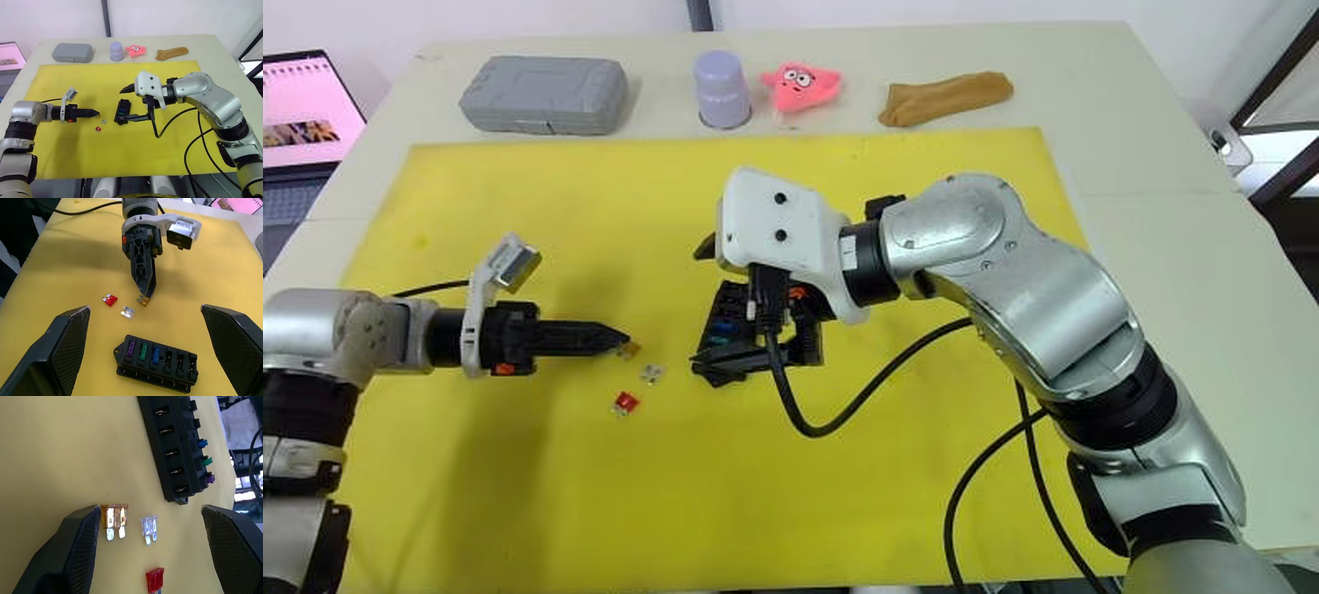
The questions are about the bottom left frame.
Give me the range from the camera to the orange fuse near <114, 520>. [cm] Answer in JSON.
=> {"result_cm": 10.9}
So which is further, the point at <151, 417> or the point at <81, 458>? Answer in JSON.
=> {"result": "point at <151, 417>"}
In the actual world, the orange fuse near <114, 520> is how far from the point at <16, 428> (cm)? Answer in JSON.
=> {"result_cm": 6.1}
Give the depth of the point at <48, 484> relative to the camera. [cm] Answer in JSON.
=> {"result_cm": 8.3}
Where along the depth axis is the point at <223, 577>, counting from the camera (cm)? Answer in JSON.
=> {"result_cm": 7.5}
